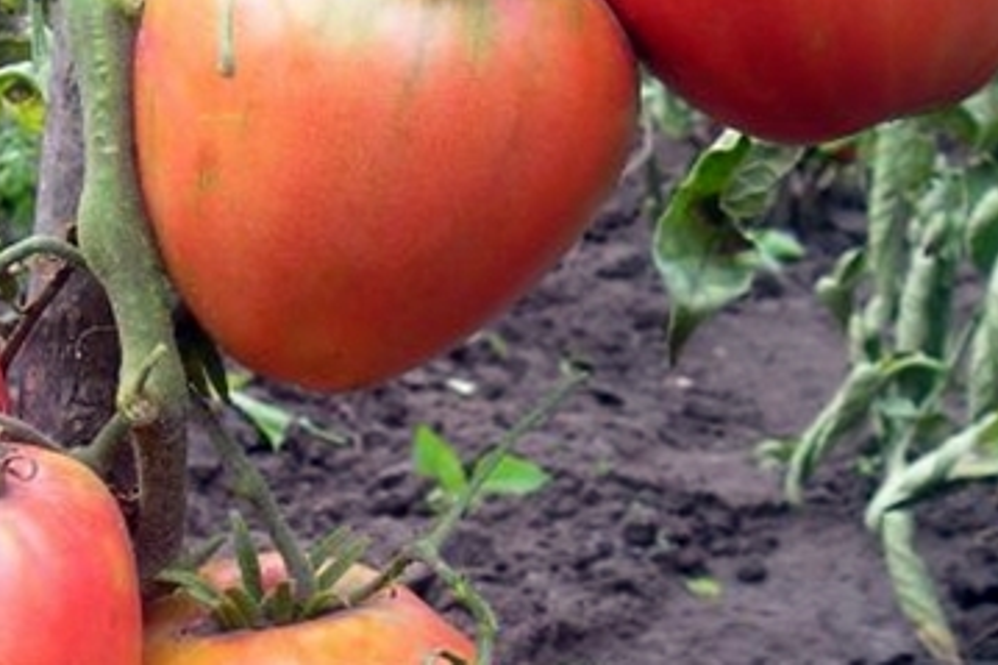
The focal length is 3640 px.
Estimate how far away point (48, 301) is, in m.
0.772
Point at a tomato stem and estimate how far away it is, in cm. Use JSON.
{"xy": [259, 502], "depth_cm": 75.7}
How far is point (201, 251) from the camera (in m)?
0.707
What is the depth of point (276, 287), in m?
0.700
